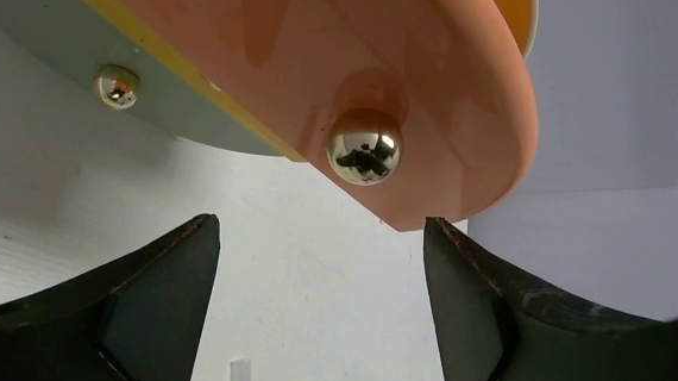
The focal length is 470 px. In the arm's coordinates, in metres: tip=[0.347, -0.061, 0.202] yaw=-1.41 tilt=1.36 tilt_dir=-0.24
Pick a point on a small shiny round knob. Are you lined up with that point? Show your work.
Small shiny round knob: at (363, 149)
Going straight down, the gripper lands at: (6, 246)
Offset right in the image ≈ -0.012 m (measured in the arm's xy plane; from this camera angle, the point appears right of the landing spot)
Offset up in the image ≈ 0.019 m
Image right, in the arm's axes = (cos(yaw), sin(yaw)) = (cos(-1.41), sin(-1.41)) = (0.160, -0.987)
Image up, in the arm's axes = (-sin(yaw), cos(yaw)) = (0.987, 0.160)
Move = offset right × image right + offset up × image up = -0.012 × (0.160, -0.987) + 0.019 × (0.987, 0.160) = (0.017, 0.015) m
New position = tip + move = (0.347, -0.061) + (0.017, 0.015) = (0.364, -0.046) m
Length of the move = √(0.017² + 0.015²) = 0.023 m
Lined up (within 0.02 m)? 0.023 ≥ 0.02, so no
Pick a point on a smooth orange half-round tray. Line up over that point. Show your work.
Smooth orange half-round tray: at (428, 26)
Going straight down, the gripper lands at: (6, 246)
Offset right in the image ≈ -0.034 m (measured in the arm's xy plane; from this camera angle, the point appears right of the landing spot)
Offset up in the image ≈ 0.039 m
Image right, in the arm's axes = (cos(yaw), sin(yaw)) = (cos(-1.41), sin(-1.41)) = (0.160, -0.987)
Image up, in the arm's axes = (-sin(yaw), cos(yaw)) = (0.987, 0.160)
Move = offset right × image right + offset up × image up = -0.034 × (0.160, -0.987) + 0.039 × (0.987, 0.160) = (0.033, 0.040) m
New position = tip + move = (0.347, -0.061) + (0.033, 0.040) = (0.380, -0.021) m
Length of the move = √(0.033² + 0.040²) = 0.052 m
Lined up already (within 0.02 m)? 0.052 ≥ 0.02, so no
